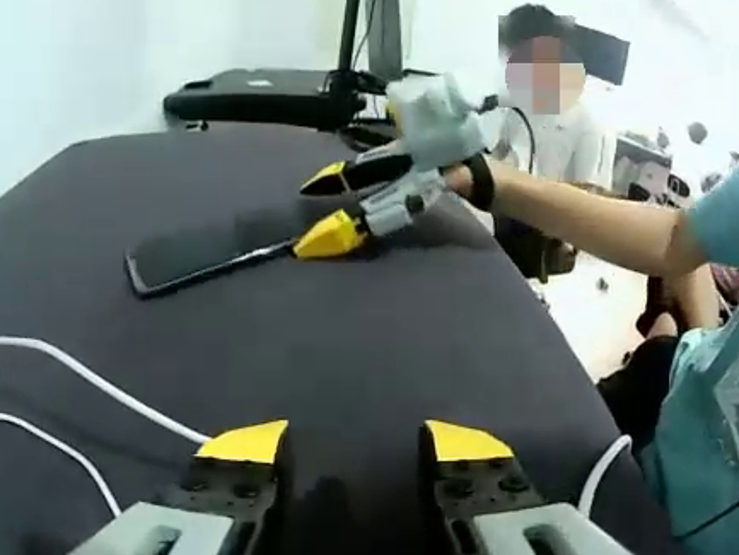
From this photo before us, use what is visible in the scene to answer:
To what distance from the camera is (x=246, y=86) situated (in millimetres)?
1145

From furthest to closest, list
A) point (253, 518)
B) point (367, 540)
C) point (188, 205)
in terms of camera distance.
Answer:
point (188, 205), point (367, 540), point (253, 518)

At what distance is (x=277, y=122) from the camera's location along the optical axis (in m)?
1.087

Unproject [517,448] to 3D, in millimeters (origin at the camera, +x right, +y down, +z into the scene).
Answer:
(87, 99, 181)

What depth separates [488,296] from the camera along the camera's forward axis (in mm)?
297

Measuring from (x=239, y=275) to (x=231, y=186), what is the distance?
18.2cm

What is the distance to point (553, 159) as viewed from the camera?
1.088 metres

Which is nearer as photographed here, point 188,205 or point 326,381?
point 326,381

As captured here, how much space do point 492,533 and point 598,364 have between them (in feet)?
5.450

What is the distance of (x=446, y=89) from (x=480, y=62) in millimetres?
2409

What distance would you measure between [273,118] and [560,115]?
974mm

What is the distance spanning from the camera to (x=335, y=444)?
0.173m

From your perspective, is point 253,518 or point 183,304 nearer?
point 253,518

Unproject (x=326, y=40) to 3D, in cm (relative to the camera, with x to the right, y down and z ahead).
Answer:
(-24.5, -146.2, 187.9)

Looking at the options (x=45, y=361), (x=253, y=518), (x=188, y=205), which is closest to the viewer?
(x=253, y=518)

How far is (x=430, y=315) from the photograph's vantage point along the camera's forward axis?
268 millimetres

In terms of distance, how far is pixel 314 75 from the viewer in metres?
1.477

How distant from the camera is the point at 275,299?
0.257 meters

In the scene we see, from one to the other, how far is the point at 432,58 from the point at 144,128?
1959mm

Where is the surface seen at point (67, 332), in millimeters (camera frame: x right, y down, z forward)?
(-212, 41, 188)

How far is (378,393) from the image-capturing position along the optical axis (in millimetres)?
204

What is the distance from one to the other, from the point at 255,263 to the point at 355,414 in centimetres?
15.6

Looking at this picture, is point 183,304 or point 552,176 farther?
point 552,176
